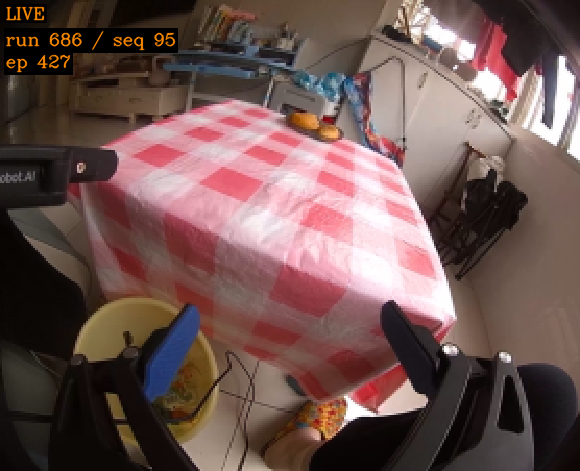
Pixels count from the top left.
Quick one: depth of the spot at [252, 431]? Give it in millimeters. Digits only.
349
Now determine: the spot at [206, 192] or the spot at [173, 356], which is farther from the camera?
spot at [206, 192]
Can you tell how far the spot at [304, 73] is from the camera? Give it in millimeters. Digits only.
997
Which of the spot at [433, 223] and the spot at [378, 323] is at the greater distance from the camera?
spot at [433, 223]
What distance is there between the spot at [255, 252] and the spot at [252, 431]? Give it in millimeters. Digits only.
446
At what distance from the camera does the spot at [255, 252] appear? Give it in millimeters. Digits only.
170
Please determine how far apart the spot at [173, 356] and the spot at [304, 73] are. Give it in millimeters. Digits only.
1379
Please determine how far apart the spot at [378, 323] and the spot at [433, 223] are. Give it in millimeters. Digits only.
1536
